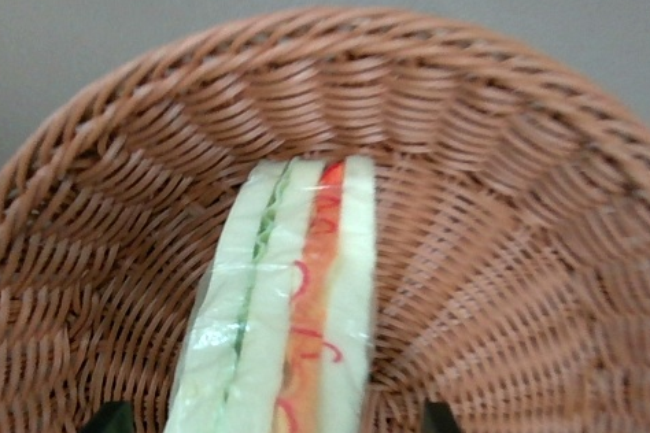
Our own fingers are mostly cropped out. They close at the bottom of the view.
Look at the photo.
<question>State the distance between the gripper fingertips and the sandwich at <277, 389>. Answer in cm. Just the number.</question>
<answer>3.5</answer>
